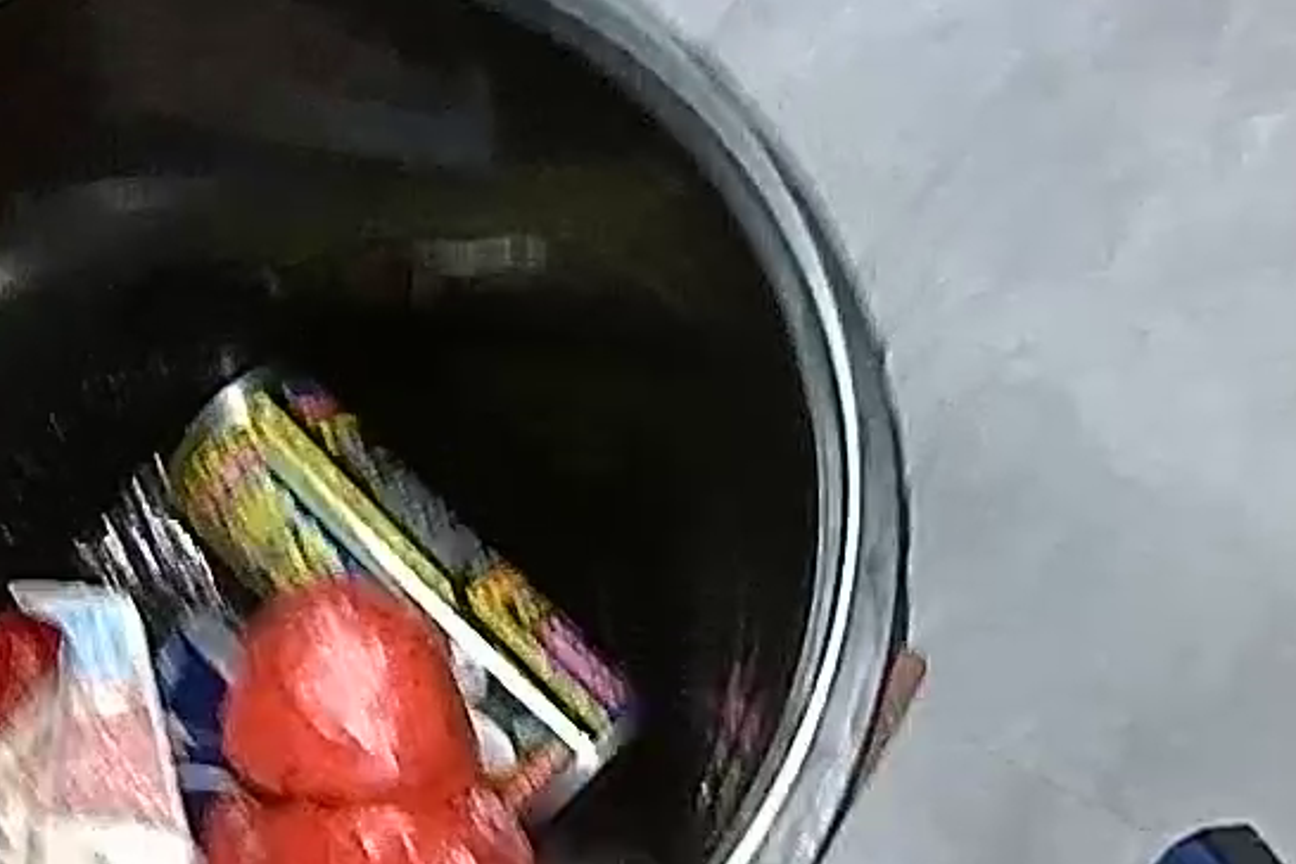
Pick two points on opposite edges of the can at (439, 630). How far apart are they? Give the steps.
Real size ~ 13.5 cm
Endpoints: (202, 411), (593, 772)
Size in pixels = sqrt((593 - 202)**2 + (772 - 411)**2) = 532 px
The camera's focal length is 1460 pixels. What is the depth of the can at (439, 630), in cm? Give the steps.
Distance from the camera = focal length * real size / size in pixels = 1460 * 13.5 / 532 = 37.0 cm
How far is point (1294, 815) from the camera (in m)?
0.835
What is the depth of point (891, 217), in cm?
104.4
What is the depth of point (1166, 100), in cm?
109.8
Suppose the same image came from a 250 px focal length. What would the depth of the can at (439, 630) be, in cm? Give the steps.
Distance from the camera = focal length * real size / size in pixels = 250 * 13.5 / 532 = 6.3 cm
